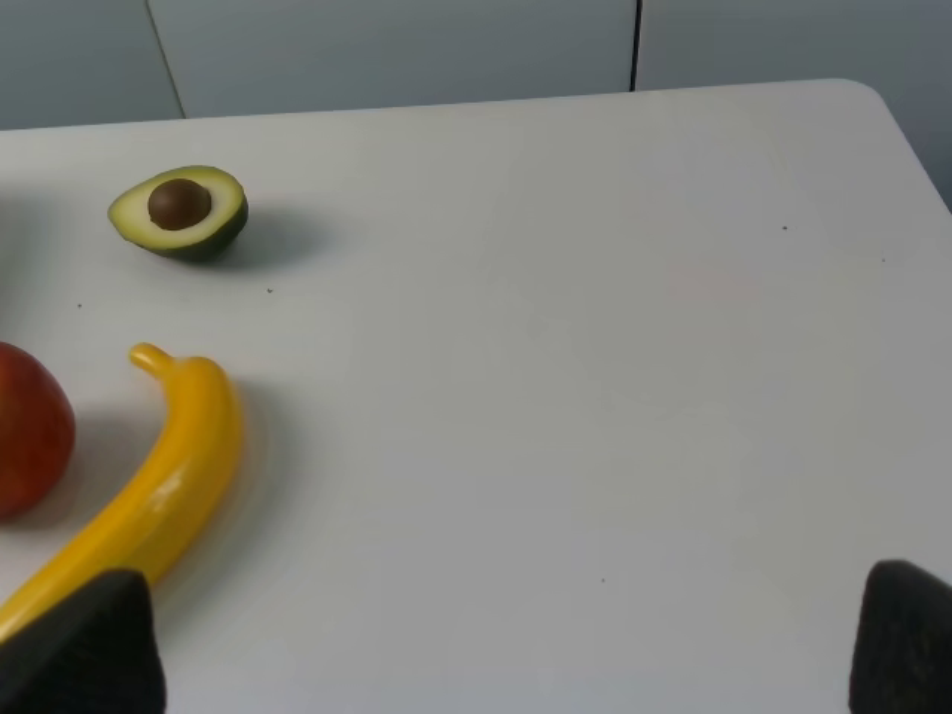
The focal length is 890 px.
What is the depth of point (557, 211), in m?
0.572
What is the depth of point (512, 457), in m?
0.449
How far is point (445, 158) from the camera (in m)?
0.617
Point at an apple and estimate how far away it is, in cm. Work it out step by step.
Position in the image: (31, 432)
Opposite edges: (37, 360), (37, 503)
Apparent size = 503 − 360 = 143 px
Physical size ≈ 6.9 cm
Distance from the camera = focal length × physical size / apparent size = 890 × 6.9 / 143 = 42.9 cm
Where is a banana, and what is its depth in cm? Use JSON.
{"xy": [165, 476], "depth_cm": 41.2}
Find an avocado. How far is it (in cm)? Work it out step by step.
Position in the image: (180, 210)
Opposite edges: (120, 195), (245, 224)
Apparent size = √((245 − 120)² + (224 − 195)²) = 128 px
Physical size ≈ 8.1 cm
Distance from the camera = focal length × physical size / apparent size = 890 × 8.1 / 128 = 56.3 cm
